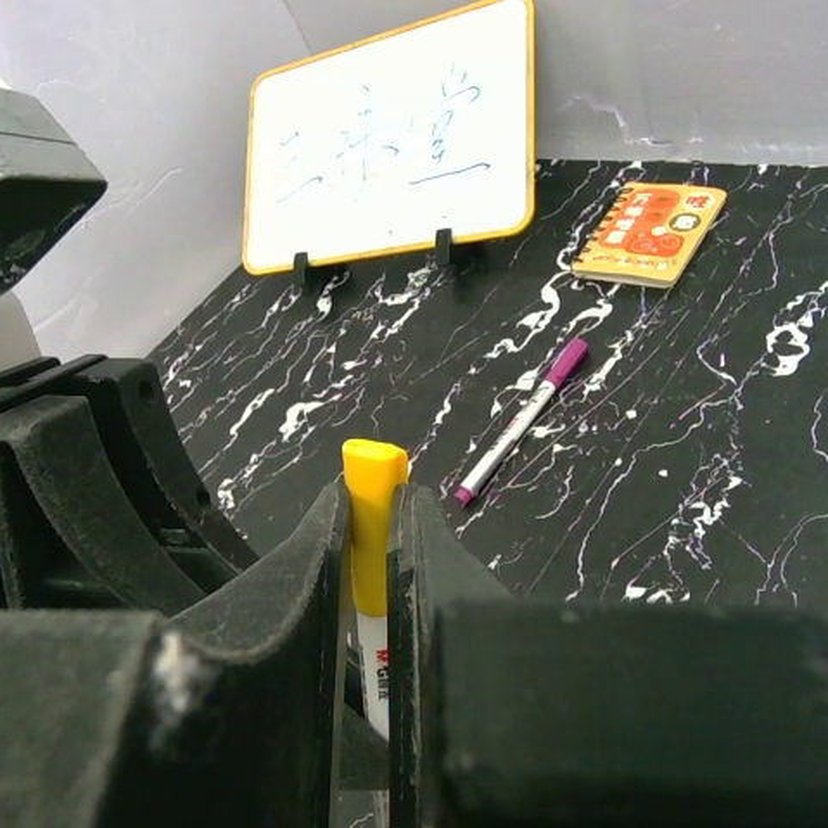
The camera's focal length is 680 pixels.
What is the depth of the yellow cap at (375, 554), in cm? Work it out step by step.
Physical size ≈ 3.9 cm
Endpoints: (375, 441), (375, 616)
Apparent size = 616 - 441 = 175 px
Distance = focal length · physical size / apparent size = 680 · 3.9 / 175 = 15.2 cm
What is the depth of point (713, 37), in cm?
49.6
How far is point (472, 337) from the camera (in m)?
0.52
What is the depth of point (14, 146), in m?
0.12
